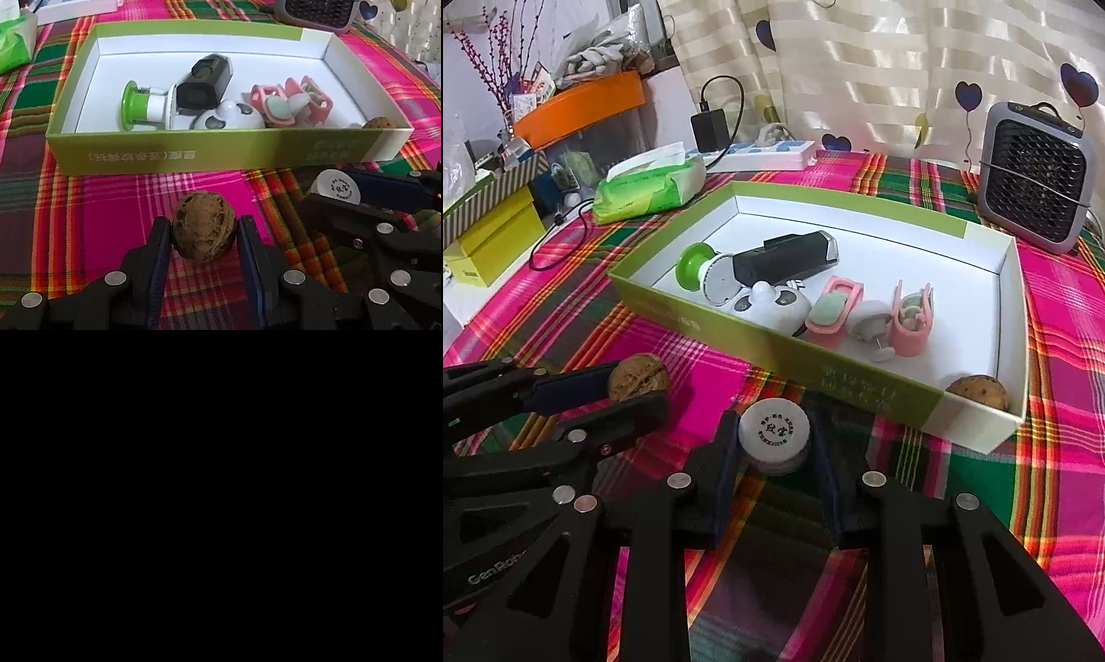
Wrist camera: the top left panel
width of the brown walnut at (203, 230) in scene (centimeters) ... 2.6
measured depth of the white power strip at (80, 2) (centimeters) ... 31.9
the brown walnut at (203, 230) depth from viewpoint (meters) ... 0.107
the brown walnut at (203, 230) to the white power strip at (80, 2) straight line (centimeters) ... 35.8
